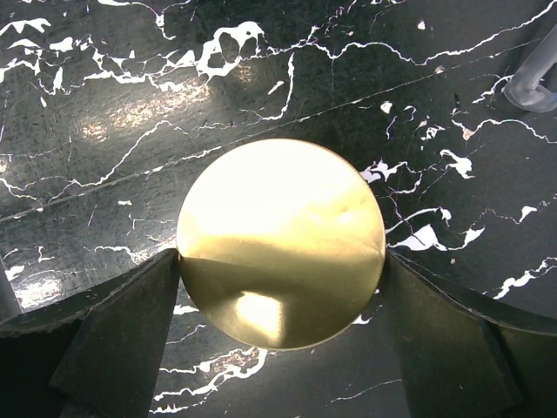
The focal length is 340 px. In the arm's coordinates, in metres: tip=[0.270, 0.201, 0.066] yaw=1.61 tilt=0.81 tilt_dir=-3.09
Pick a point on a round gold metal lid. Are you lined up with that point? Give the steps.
Round gold metal lid: pixel (281, 232)
Spot straight below the gripper: (277, 257)
Offset right in the image ≈ 0.002 m
Offset up in the image ≈ 0.013 m
Image right, in the arm's axes = (cos(yaw), sin(yaw)) = (cos(1.61), sin(1.61)) = (-0.039, 0.999)
Image up, in the arm's axes = (-sin(yaw), cos(yaw)) = (-0.999, -0.039)
Move = offset right × image right + offset up × image up = 0.002 × (-0.039, 0.999) + 0.013 × (-0.999, -0.039) = (-0.013, 0.001) m
Target = tip + move = (0.270, 0.201) + (-0.013, 0.001) = (0.257, 0.202) m
Length of the move = √((-0.013)² + 0.001²) = 0.013 m
Lined up (within 0.02 m)? 0.013 < 0.02, so yes
